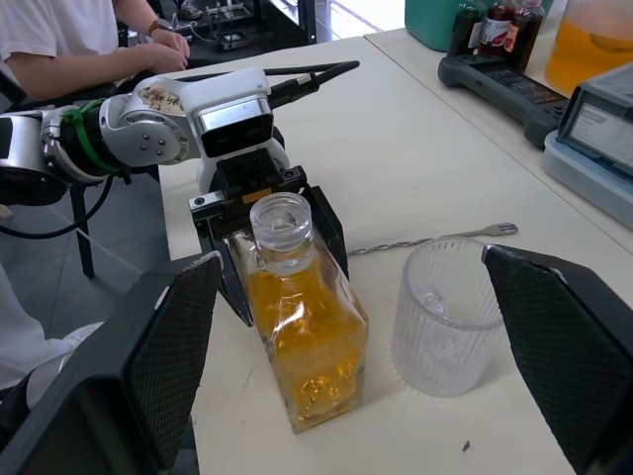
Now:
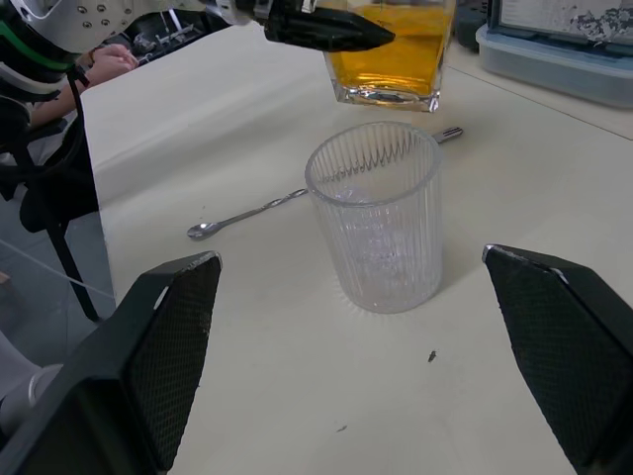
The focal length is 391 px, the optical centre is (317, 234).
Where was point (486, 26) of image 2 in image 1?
[555, 133]
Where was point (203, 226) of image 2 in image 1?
hidden
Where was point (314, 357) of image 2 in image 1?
[360, 420]
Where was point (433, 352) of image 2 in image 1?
[468, 442]
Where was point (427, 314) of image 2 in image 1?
[465, 404]
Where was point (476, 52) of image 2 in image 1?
[539, 150]
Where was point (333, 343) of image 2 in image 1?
[379, 411]
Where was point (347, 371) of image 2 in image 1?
[389, 441]
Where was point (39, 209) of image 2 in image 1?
hidden
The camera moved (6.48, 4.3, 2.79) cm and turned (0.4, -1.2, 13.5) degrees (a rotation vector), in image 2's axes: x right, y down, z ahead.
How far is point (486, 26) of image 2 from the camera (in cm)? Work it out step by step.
In image 1: (555, 133)
Lens distortion: small
With the camera's turn undone = (555, 133) rotated by (-0.4, 1.2, -13.5) degrees = (535, 80)
Shift in y = 80 - 26 = 54 px
Pixels from centre = 80 - 234 = -154 px
Depth = (focal length * move down - pixels from centre * move ahead) / shift = (391 * 4.3 - (-154) * 2.79) / 54 = (1681.3 - (-429.66)) / 54 = 2110.96 / 54 = 39.1 cm
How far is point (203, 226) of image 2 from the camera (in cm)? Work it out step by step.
In image 1: hidden, so can't triangulate
Estimated depth ~ 32.5 cm
